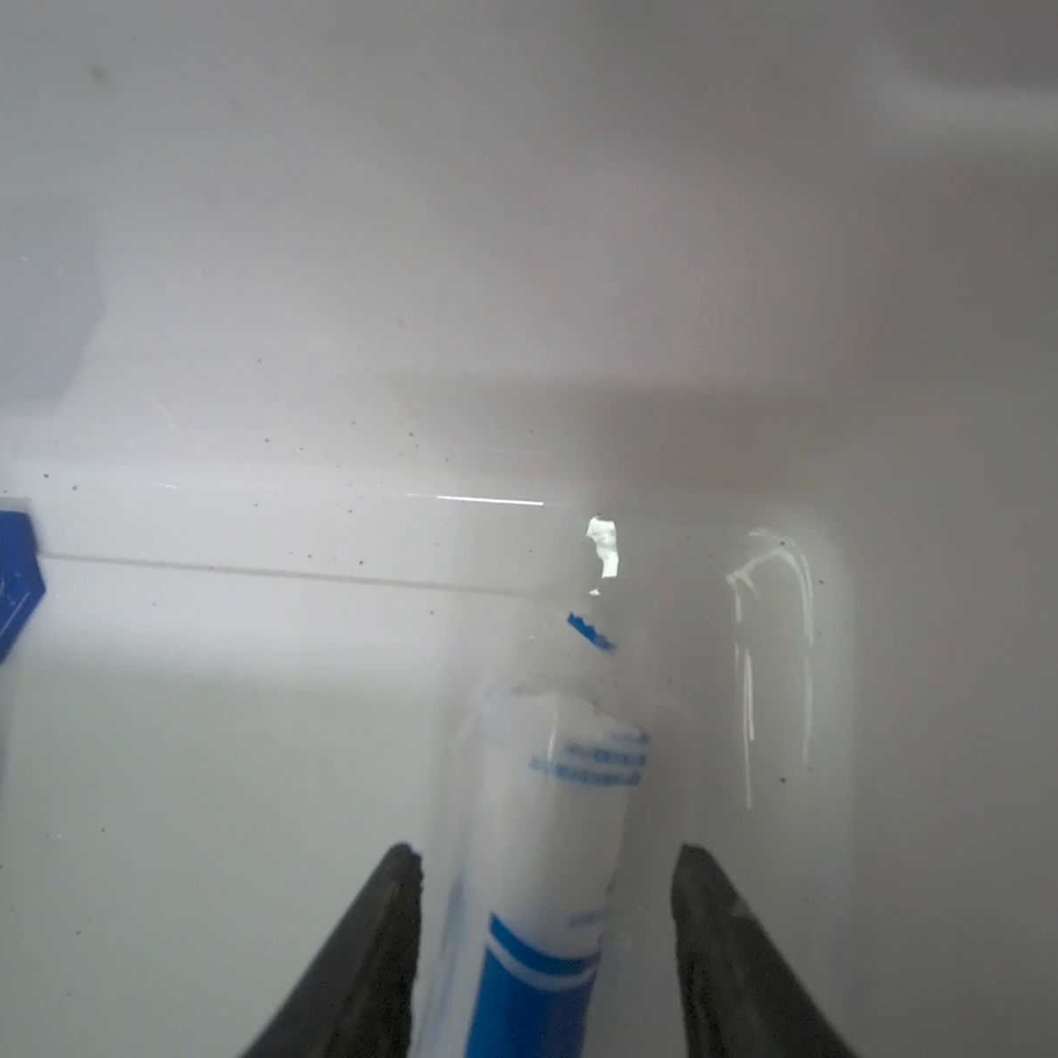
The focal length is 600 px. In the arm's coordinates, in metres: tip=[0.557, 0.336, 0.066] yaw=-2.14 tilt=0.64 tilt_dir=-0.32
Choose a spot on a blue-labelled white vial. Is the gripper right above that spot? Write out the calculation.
Blue-labelled white vial: pixel (557, 825)
Going straight down, the gripper lands at: (539, 857)
Error right in the image ~ 0.004 m
Error up in the image ~ 0.005 m
Image right, in the arm's axes = (cos(yaw), sin(yaw)) = (cos(-2.14), sin(-2.14)) = (-0.539, -0.842)
Image up, in the arm's axes = (-sin(yaw), cos(yaw)) = (0.842, -0.539)
Move = error right * image right + error up * image up = 0.004 * (-0.539, -0.842) + 0.005 * (0.842, -0.539) = (0.002, -0.006) m
Goal = tip + move = (0.557, 0.336) + (0.002, -0.006) = (0.559, 0.330) m
Length of the move = sqrt(0.002**2 + (-0.006)**2) = 0.006 m
Lined up (within 0.02 m)? 0.006 < 0.02, so yes
